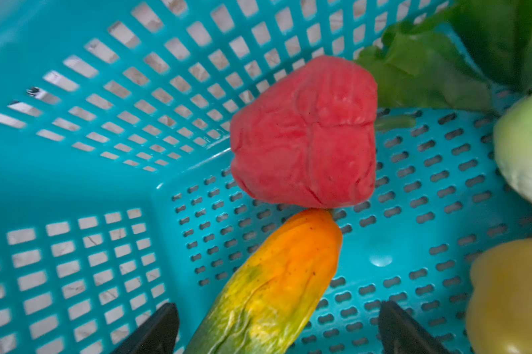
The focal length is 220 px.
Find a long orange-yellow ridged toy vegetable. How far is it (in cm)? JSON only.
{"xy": [258, 316], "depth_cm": 10.2}
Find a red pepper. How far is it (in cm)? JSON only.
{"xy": [302, 134], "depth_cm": 9.4}
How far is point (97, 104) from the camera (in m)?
0.098
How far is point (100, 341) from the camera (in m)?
0.120
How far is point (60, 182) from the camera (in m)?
0.123
